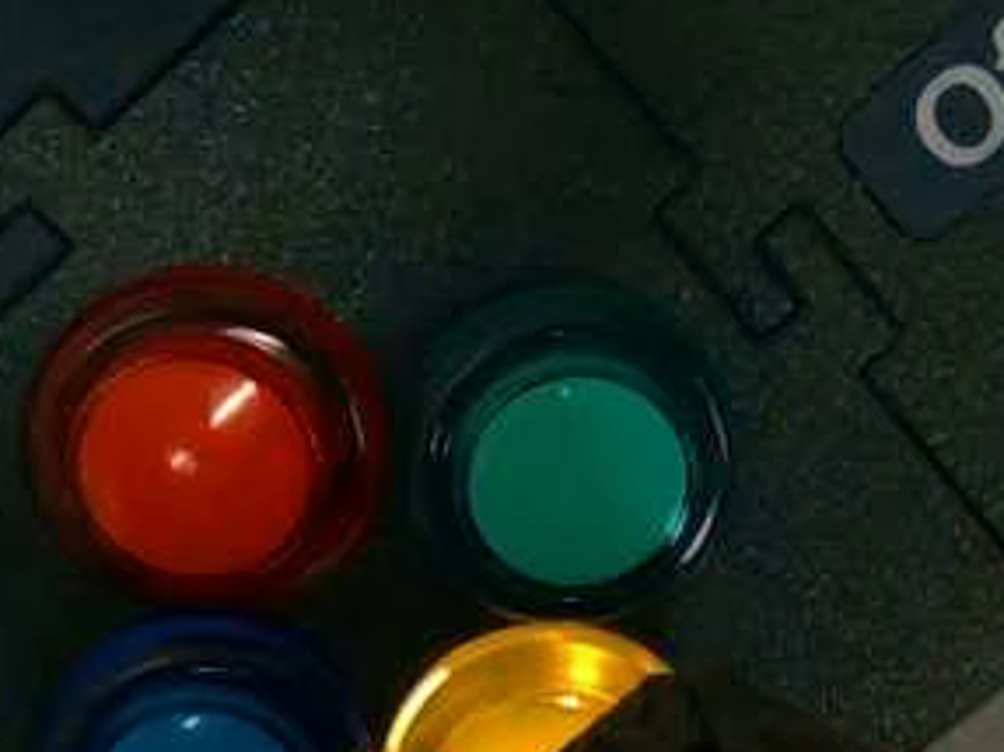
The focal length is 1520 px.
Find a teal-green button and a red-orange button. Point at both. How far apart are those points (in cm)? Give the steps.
Teal-green button: pixel (575, 452), depth ≈ 13.6 cm
Red-orange button: pixel (194, 435), depth ≈ 13.2 cm
Difference in the image plane ≈ 3.3 cm
Depth difference = 13.6 - 13.2 = 0.4 cm
Straight-line distance = √(difference in the image plane² + depth difference²) = √(3.3² + 0.4²) = 3.3 cm
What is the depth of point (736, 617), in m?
0.153
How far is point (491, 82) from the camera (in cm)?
13.3
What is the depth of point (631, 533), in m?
0.139
